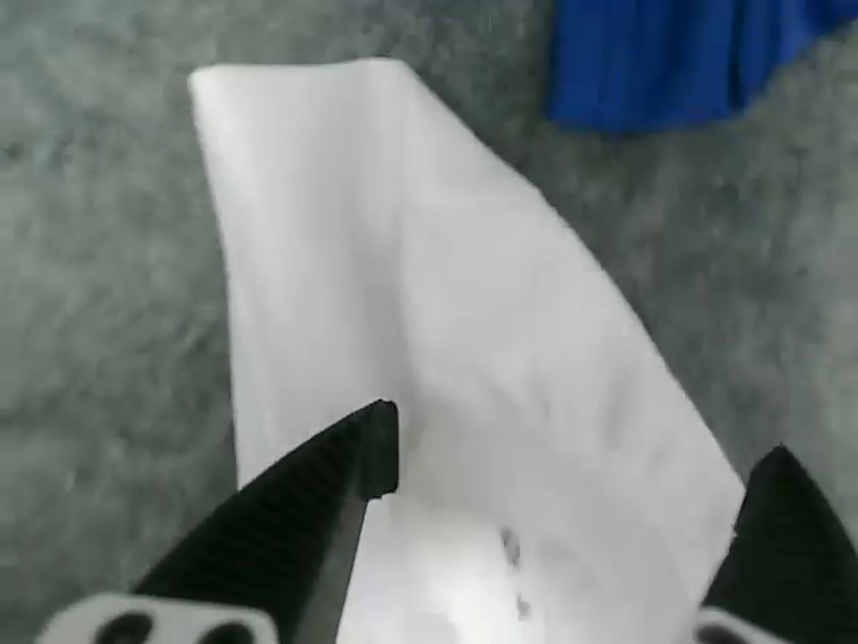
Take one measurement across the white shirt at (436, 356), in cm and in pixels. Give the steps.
True size ≈ 10.1 cm
Opposite edges: (232, 382), (646, 331)
Apparent size = √((646 − 232)² + (382 − 331)²) = 417 px
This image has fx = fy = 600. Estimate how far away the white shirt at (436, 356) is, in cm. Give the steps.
Distance = focal length × true size / apparent size = 600 × 10.1 / 417 = 14.5 cm
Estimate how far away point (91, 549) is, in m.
0.15
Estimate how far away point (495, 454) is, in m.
0.15
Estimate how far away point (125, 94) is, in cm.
13.2
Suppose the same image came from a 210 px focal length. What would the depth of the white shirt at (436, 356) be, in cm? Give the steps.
Distance = focal length × true size / apparent size = 210 × 10.1 / 417 = 5.1 cm
